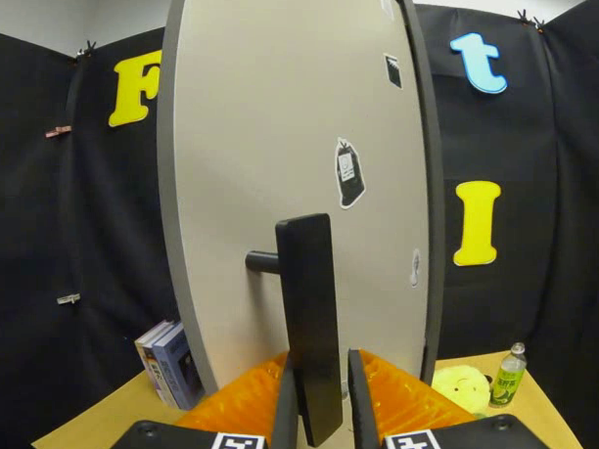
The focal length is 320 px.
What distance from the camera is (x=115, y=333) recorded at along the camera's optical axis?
1026 millimetres

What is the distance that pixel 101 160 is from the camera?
101.3cm

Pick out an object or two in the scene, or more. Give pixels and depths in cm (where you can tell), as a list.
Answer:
- door handle (311, 322)
- cabinet door (289, 146)
- books (168, 363): 61.7 cm
- bottle (509, 376): 52.2 cm

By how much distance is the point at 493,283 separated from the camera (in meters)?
0.915

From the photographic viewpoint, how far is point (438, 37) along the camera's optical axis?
82.8 centimetres

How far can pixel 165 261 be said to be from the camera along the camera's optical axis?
39.69 inches

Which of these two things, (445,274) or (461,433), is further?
(445,274)

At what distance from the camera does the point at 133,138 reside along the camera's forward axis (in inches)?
39.45

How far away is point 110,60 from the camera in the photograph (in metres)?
1.002

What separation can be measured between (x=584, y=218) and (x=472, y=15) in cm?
91.5

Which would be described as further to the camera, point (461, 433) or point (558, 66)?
point (558, 66)

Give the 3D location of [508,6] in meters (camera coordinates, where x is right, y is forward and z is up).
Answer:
(0.812, 0.771, 1.008)

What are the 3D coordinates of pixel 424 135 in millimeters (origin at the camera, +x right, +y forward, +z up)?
(167, 394, 138)

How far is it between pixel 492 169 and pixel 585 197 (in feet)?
1.163

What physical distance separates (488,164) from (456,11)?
2.209ft

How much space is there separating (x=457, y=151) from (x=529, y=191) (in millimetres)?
300

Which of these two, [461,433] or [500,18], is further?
[500,18]

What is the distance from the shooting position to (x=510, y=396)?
0.522 metres
